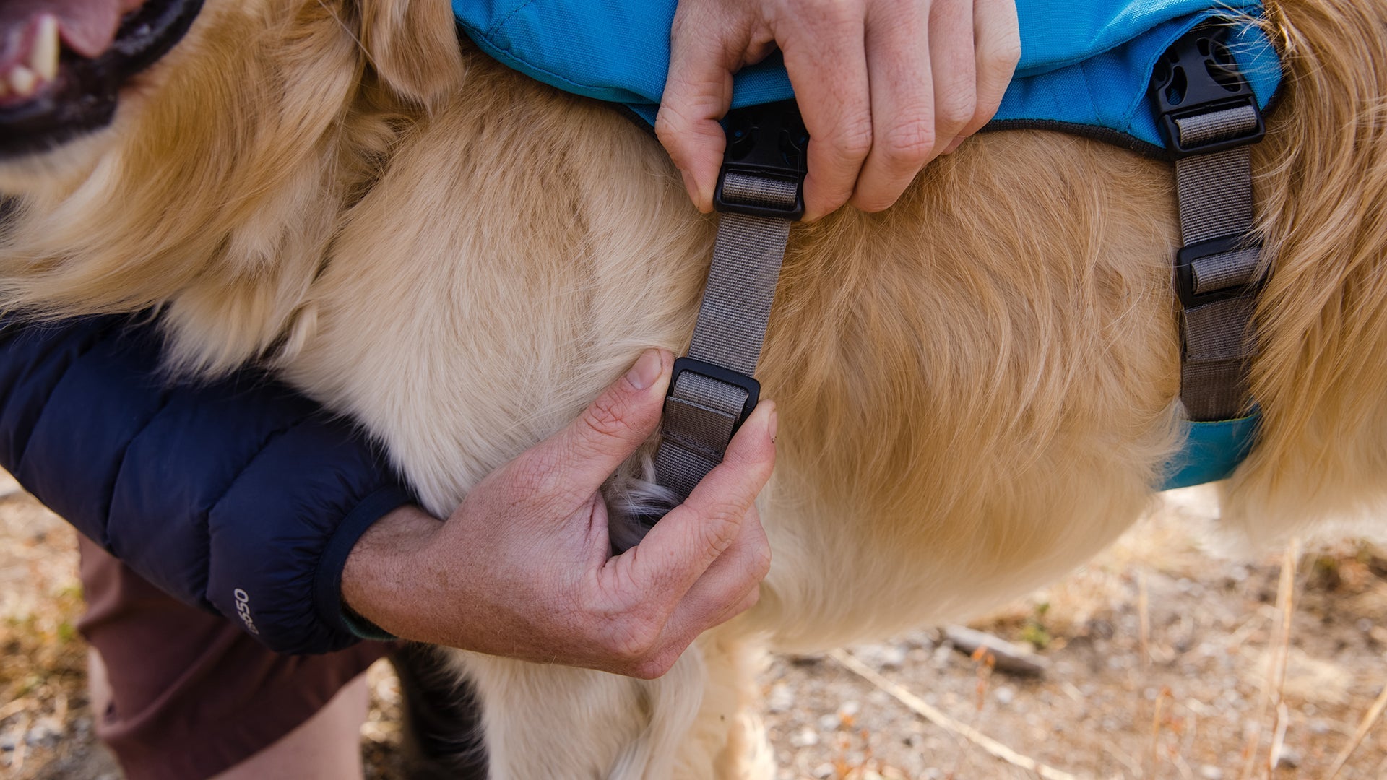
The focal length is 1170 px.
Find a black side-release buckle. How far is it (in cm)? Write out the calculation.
Pixel: (1200, 89)
Edge pixels: (1197, 27), (1204, 153)
Span in the image = sqrt((1204 - 1197)^2 + (153 - 27)^2) = 126 px
Actual span ≈ 4.6 cm
Distance from the camera = focal length * actual span / span in the image = 1170 * 4.6 / 126 = 42.7 cm
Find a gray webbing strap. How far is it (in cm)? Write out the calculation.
Pixel: (724, 332)
Edge pixels: (680, 498), (768, 179)
Span in the image = sqrt((768 - 680)^2 + (498 - 179)^2) = 331 px
Actual span ≈ 12.0 cm
Distance from the camera = focal length * actual span / span in the image = 1170 * 12.0 / 331 = 42.4 cm
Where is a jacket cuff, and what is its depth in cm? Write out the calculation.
Pixel: (339, 562)
Edge pixels: (333, 627), (381, 487)
Span in the image = sqrt((381 - 333)^2 + (627 - 487)^2) = 148 px
Actual span ≈ 5.8 cm
Distance from the camera = focal length * actual span / span in the image = 1170 * 5.8 / 148 = 45.9 cm
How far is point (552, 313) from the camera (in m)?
0.436
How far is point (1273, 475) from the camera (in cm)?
50.6
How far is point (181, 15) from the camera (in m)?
0.393
